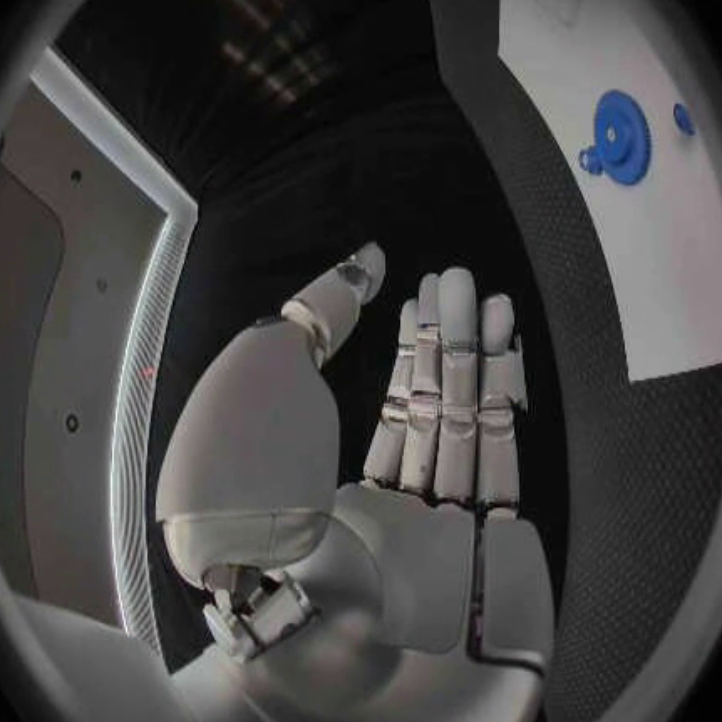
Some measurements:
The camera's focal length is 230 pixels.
(1) How far does pixel (190,133) sit from pixel (253,138)?
A) 109.7 centimetres B) 39.4 centimetres C) 23.6 centimetres D) 65.8 centimetres
Solution: B)
(2) Please report the distance between the lens and pixel (190,133).
A) 48.2 centimetres B) 84.0 centimetres
Solution: B)
(3) Can you tell if pixel (354,195) is closer to the camera than pixel (523,195)?
A) Yes B) No
Solution: B)
(4) Please tell me the depth of pixel (253,138) as seen from the camera.
A) 102.3 centimetres B) 66.8 centimetres C) 156.7 centimetres
Solution: A)
(5) the depth at pixel (206,149)?
A) 155.8 centimetres B) 98.1 centimetres C) 61.7 centimetres
Solution: B)
(6) What's the length of the vector from pixel (354,195) to pixel (220,126)?
A) 91.1 centimetres B) 147.8 centimetres
Solution: A)
(7) Work out how far pixel (317,257) is from pixel (523,195).
A) 74.3 centimetres B) 153.0 centimetres C) 106.6 centimetres D) 219.4 centimetres
Solution: A)
(8) Estimate depth: pixel (317,257).
A) 86.6 centimetres B) 22.9 centimetres C) 11.8 centimetres D) 44.6 centimetres
Solution: A)
